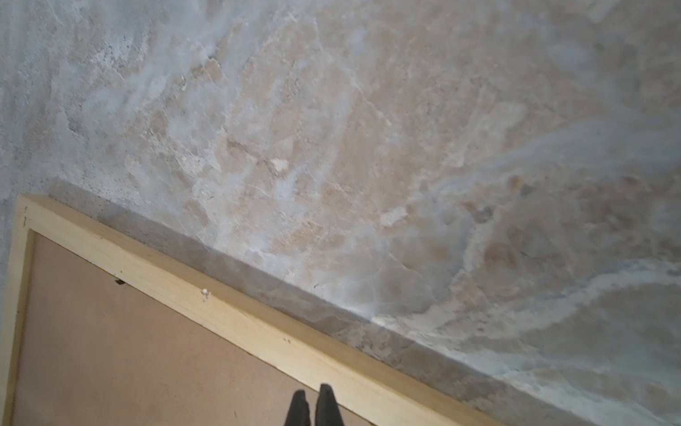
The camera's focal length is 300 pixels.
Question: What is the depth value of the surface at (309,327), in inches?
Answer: 5.1 in.

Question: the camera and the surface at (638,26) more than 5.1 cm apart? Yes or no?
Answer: Yes.

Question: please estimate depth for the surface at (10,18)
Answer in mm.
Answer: 191 mm.

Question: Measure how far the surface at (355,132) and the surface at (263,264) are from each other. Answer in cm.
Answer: 6.9 cm.

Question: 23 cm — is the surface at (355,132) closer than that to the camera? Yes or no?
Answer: Yes.

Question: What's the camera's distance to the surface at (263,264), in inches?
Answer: 5.5 in.

